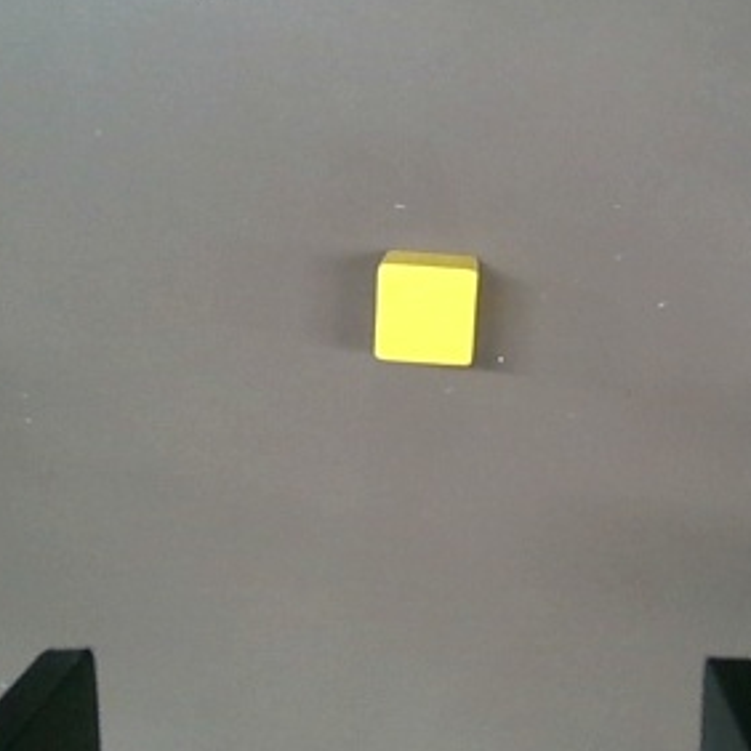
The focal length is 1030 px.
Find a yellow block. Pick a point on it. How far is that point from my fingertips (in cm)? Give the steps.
Where the fingertips would meet: at (410, 683), depth ~ 16.4 cm
Yellow block: at (427, 291), depth ~ 51.6 cm
Ahead = object depth - fingertip depth = 51.6 - 16.4 = 35.2 cm
Right of the fingertips ~ -1.4 cm
Down from the fingertips ~ -6.8 cm
Total distance = sqrt(ahead**2 + right**2 + down**2) = sqrt(35.2**2 + (-1.4)**2 + (-6.8)**2) = 35.9 cm
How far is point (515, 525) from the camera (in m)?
0.59
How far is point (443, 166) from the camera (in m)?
0.55
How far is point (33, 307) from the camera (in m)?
0.57
